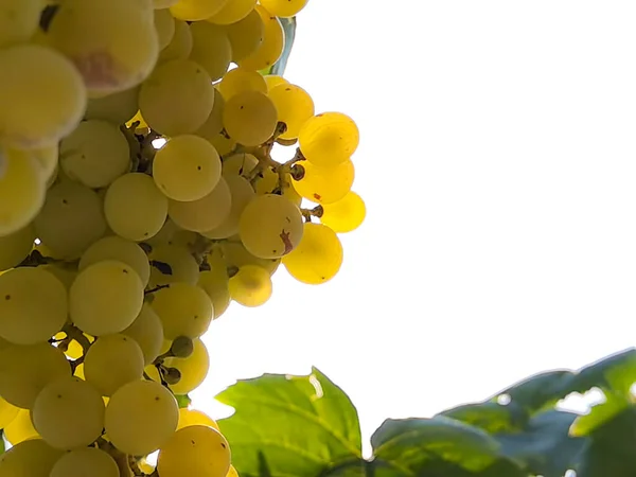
**what depth is the translucent grape at 105,298 at
In centimetres, please. Leave out the unit.**
23.9

**How far away from the viewer does the green grape at 70,219 sit, in centimetres? Leave out the unit.**
25.2

**What distance separates pixel 164,274 from the camera, in centimetres? Leave out the unit.**
27.2

